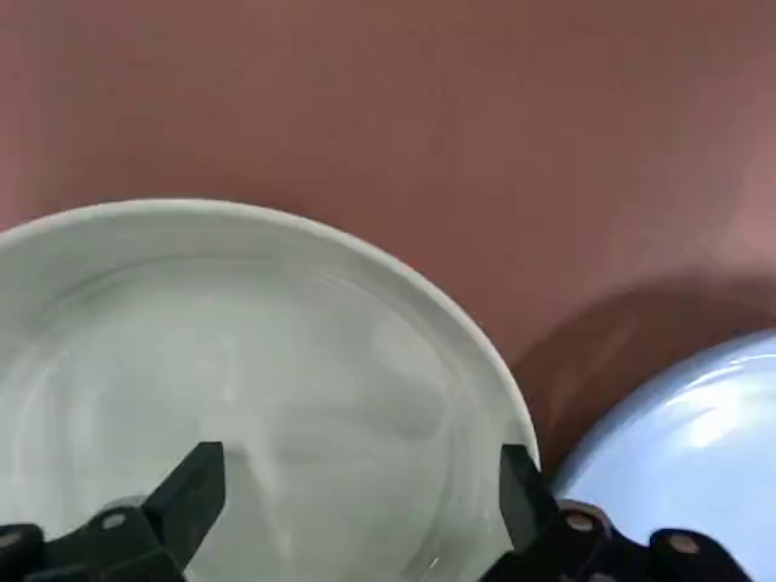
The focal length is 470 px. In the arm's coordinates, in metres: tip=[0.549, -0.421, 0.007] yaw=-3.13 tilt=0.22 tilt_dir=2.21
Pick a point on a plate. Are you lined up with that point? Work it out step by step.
Plate: at (167, 324)
Spot straight below the gripper: (365, 449)
Gap right in the picture ≈ -0.057 m
Gap up in the picture ≈ 0.046 m
Picture right, in the arm's axes = (cos(yaw), sin(yaw)) = (cos(-3.13), sin(-3.13)) = (-1.000, -0.012)
Picture up, in the arm's axes = (-sin(yaw), cos(yaw)) = (0.012, -1.000)
Move = gap right * picture right + gap up * picture up = -0.057 * (-1.000, -0.012) + 0.046 * (0.012, -1.000) = (0.058, -0.045) m
Goal = tip + move = (0.549, -0.421) + (0.058, -0.045) = (0.607, -0.466) m
Distance to move = sqrt(0.058^2 + (-0.045)^2) = 0.073 m
Lined up (within 0.02 m)? 0.073 >= 0.02, so no
